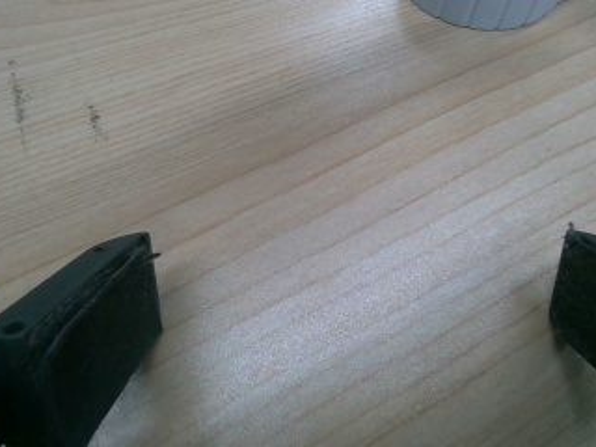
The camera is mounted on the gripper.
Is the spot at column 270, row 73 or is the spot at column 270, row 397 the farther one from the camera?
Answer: The spot at column 270, row 73 is further away.
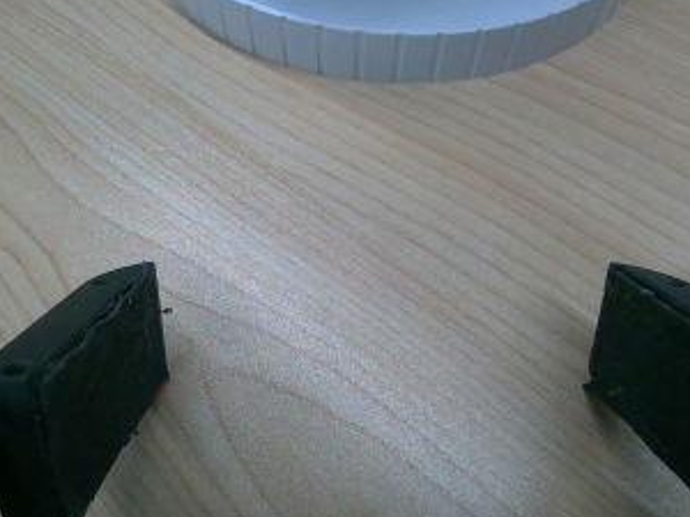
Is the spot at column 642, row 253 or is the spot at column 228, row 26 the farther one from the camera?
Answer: The spot at column 228, row 26 is further away.
